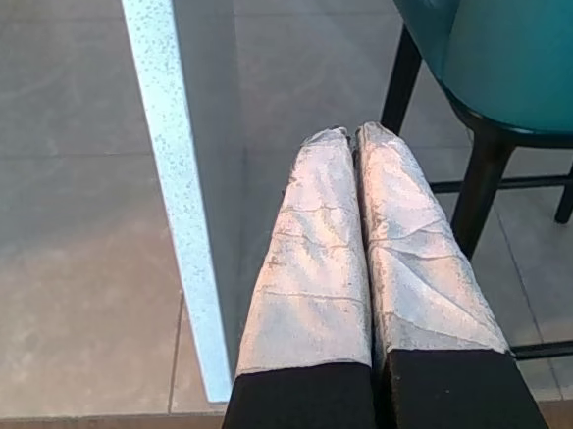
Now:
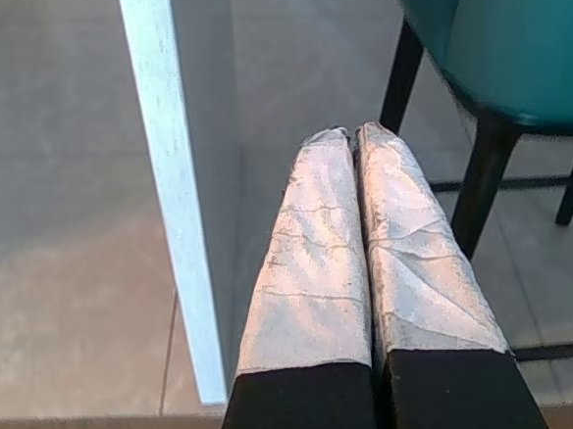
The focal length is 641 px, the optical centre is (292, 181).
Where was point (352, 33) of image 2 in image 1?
[354, 31]
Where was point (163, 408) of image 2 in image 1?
[171, 406]
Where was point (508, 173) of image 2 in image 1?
[506, 176]
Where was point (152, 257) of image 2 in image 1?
[158, 257]
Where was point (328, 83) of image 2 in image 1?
[330, 82]
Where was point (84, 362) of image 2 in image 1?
[94, 362]
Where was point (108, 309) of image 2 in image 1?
[116, 310]
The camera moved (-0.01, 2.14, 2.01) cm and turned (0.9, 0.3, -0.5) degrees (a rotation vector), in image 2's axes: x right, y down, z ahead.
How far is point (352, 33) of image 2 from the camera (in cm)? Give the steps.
In image 1: (354, 31)
Lens distortion: small
With the camera's turn undone = (354, 31) rotated by (-0.9, -0.3, 0.5) degrees = (352, 42)
Parallax in y = 42 − 33 = 9 px, too small to triangulate
Estimated depth ≈ 179.7 cm
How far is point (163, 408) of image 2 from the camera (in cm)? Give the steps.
In image 1: (171, 406)
Lens distortion: small
With the camera's turn undone = (171, 406) rotated by (-0.9, -0.3, 0.5) degrees = (165, 417)
Parallax in y = 417 − 408 = 9 px, too small to triangulate
Estimated depth ≈ 96.5 cm
